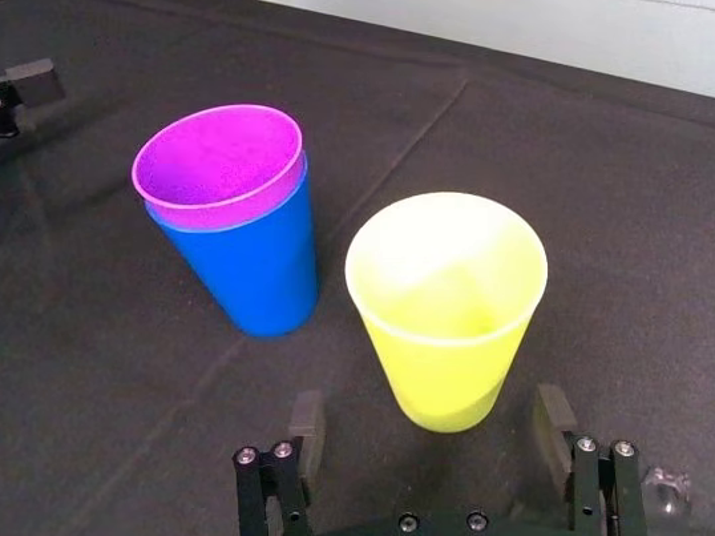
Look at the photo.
Query: How wide is the yellow-green cup near (445, 266) where the fingers would close on it? (Unit: inches) Round it.
Result: 2
Query: How far is the purple cup near (226, 164) from where the picture was taken? (Unit: inches) Round it.
Result: 9
Query: So how far away from us is the yellow-green cup near (445, 266) in this picture? (Unit: inches) Round it.
Result: 8
